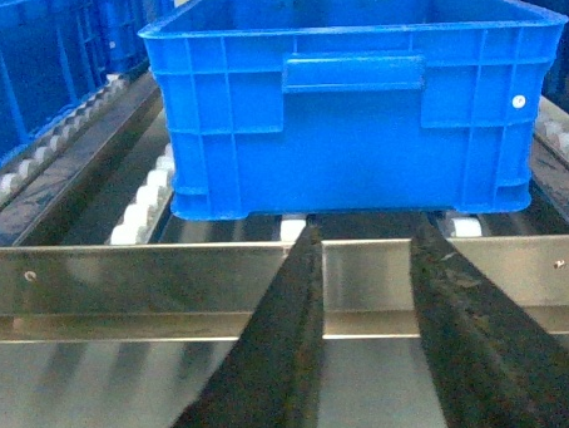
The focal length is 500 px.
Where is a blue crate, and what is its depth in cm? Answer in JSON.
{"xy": [278, 70], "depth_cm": 36.5}
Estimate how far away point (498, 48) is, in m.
0.362
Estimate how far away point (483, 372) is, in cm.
6.5
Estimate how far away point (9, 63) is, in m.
0.540
